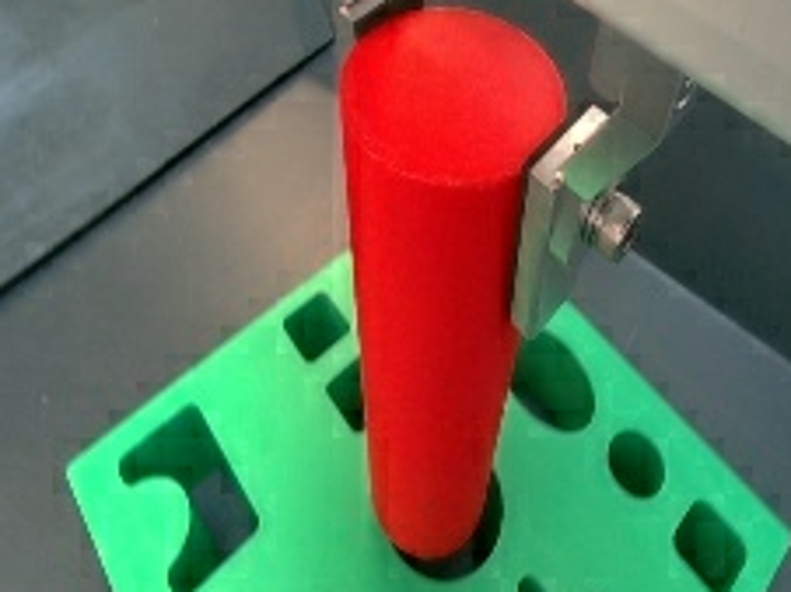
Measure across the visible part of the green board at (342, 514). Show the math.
True size ≈ 30.1 cm
Edge pixels: (85, 514), (771, 514)
Apparent size = 771 − 85 = 686 px
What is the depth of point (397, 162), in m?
0.107
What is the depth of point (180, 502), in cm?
23.4
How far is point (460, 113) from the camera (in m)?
0.115
